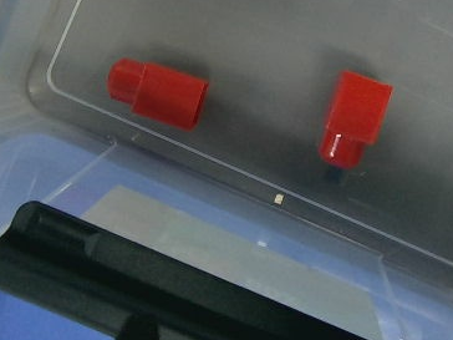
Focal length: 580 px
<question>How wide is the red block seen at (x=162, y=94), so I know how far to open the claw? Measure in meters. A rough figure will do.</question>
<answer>About 0.03 m.</answer>
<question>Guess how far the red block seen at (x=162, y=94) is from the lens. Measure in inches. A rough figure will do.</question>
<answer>About 14 in.</answer>
